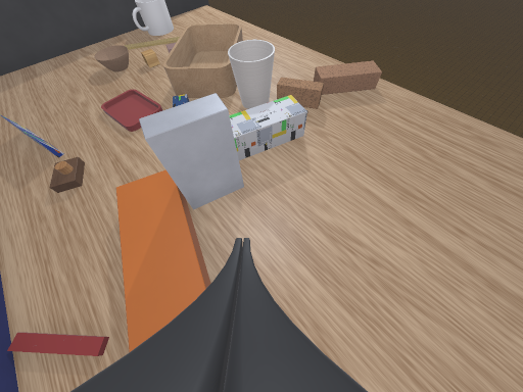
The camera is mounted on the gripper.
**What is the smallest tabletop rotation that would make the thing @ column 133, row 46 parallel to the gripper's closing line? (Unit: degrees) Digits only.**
13

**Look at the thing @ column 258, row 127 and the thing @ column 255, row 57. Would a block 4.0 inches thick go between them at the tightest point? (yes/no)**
no

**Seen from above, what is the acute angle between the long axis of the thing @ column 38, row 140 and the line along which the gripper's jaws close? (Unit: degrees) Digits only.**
32

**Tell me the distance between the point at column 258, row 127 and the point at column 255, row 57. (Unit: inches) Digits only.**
7.7

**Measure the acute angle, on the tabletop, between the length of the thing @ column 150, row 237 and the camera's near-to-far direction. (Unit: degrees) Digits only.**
20

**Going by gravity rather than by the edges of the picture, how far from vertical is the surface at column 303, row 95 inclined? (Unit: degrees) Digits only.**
0

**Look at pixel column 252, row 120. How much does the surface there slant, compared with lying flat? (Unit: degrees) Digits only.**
0

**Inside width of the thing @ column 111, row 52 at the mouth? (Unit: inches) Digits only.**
3.4

